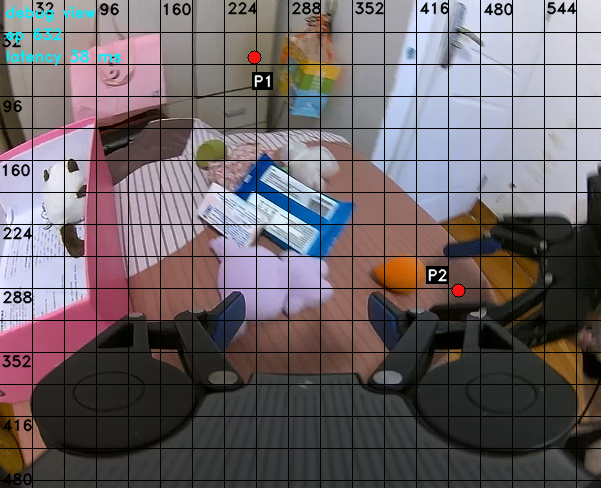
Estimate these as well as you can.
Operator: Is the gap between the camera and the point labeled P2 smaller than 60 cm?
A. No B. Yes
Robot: B. Yes
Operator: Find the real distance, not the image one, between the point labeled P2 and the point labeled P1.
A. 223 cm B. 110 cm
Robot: B. 110 cm
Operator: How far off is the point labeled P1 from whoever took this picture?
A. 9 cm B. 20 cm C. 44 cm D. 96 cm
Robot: D. 96 cm
